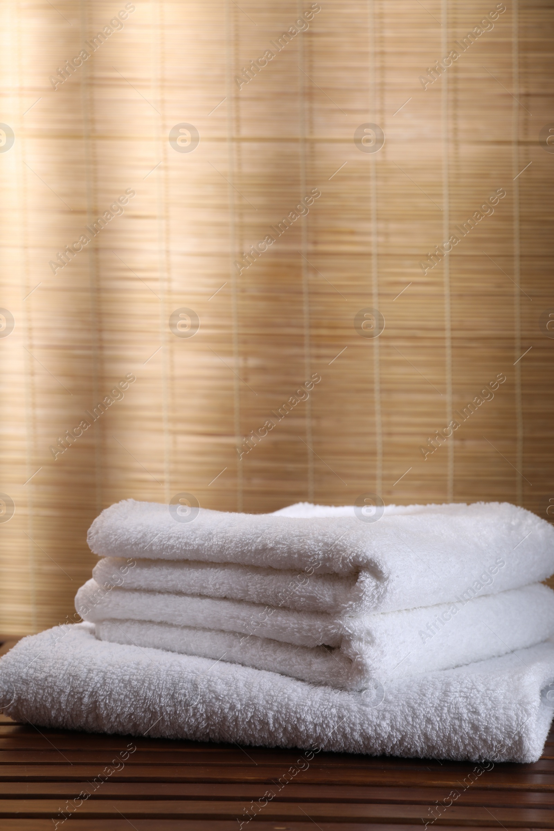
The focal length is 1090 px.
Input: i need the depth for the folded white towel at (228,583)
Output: About 758 millimetres.
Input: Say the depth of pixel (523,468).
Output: The camera is 1093 millimetres from pixel (523,468).
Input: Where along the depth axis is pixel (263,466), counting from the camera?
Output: Maybe 1104 millimetres.
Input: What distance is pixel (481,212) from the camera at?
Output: Close to 1091 millimetres.
